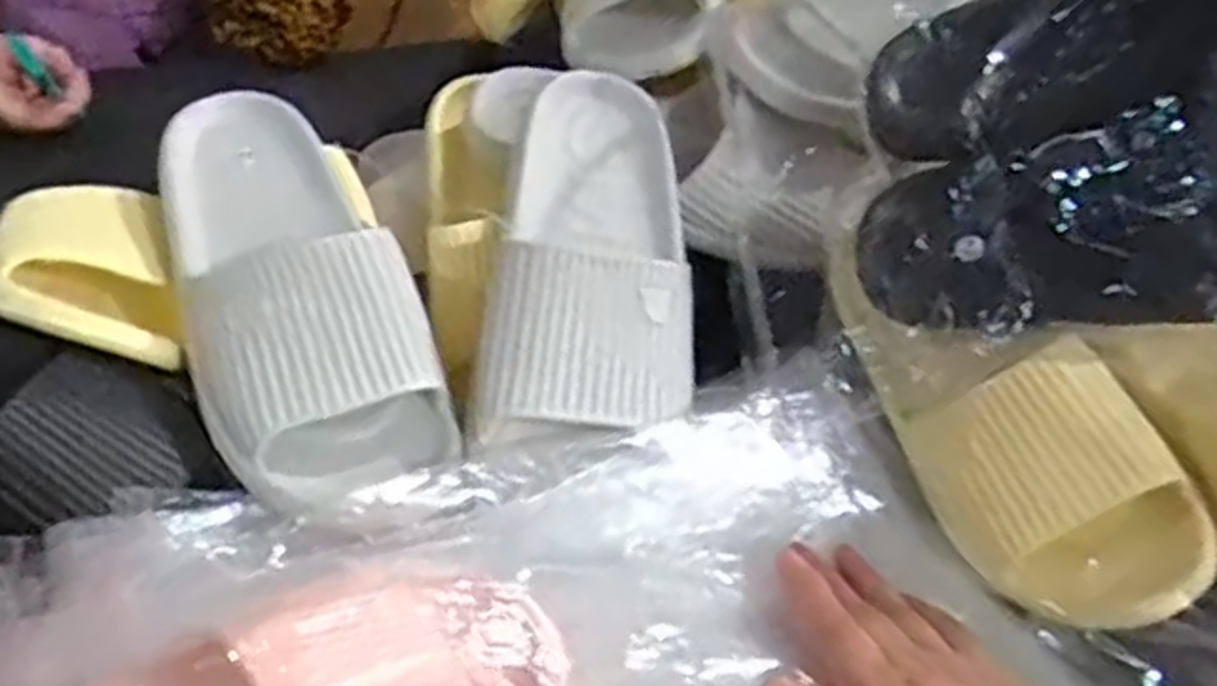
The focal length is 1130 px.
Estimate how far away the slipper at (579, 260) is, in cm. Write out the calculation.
Edge pixels: (581, 71), (581, 433)
Physical size across the line of sight ~ 18.8 cm
Apparent size = 433 - 71 = 362 px
Depth = focal length * physical size / apparent size = 1130 * 18.8 / 362 = 58.7 cm
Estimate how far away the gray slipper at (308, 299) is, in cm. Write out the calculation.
Edge pixels: (225, 91), (349, 494)
Physical size across the line of sight ~ 21.1 cm
Apparent size = sqrt((349 - 225)**2 + (494 - 91)**2) = 422 px
Depth = focal length * physical size / apparent size = 1130 * 21.1 / 422 = 56.5 cm
